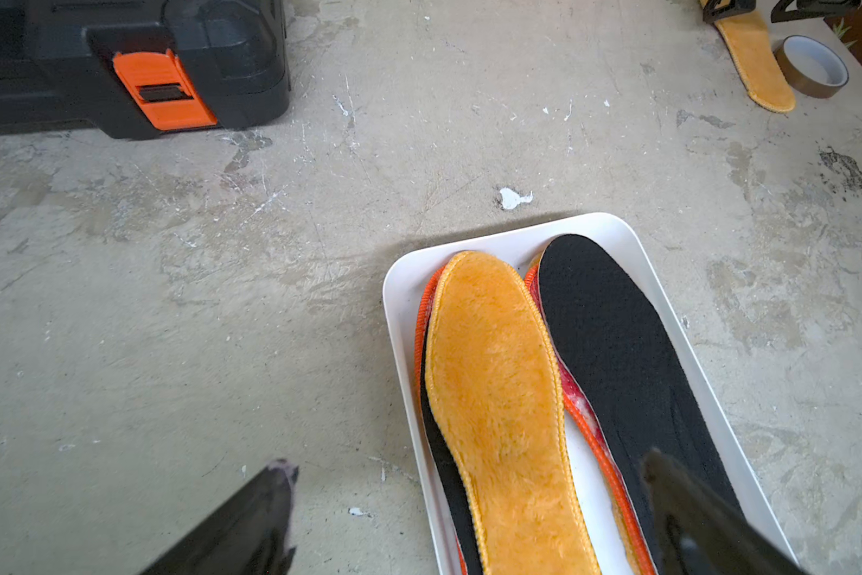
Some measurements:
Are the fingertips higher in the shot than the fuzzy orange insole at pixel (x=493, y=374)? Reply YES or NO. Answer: NO.
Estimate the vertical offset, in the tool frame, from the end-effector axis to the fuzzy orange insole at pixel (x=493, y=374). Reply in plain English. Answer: It's 6.0 cm down in the gripper's frame.
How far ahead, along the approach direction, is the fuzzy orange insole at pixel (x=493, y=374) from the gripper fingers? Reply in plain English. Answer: Approx. 10.7 cm.
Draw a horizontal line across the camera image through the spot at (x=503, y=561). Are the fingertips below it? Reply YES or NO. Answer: NO.
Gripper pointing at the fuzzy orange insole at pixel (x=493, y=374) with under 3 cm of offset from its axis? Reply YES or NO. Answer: NO.
